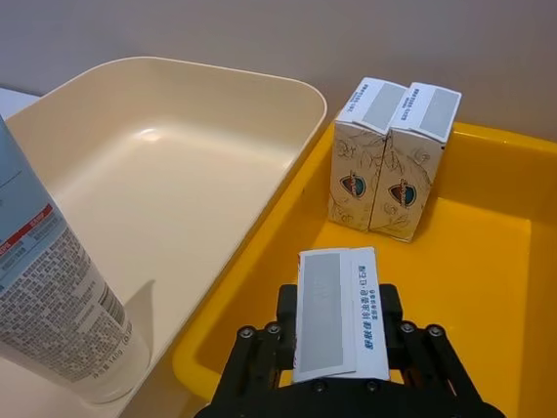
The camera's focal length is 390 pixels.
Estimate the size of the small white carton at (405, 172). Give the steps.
Real size ≈ 11.1 cm
Edge pixels: (385, 233), (434, 86)
Size in pixels = √((434 − 385)² + (233 − 86)²) = 155 px
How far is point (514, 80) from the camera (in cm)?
26.4
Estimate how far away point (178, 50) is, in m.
0.362
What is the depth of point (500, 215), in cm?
31.6
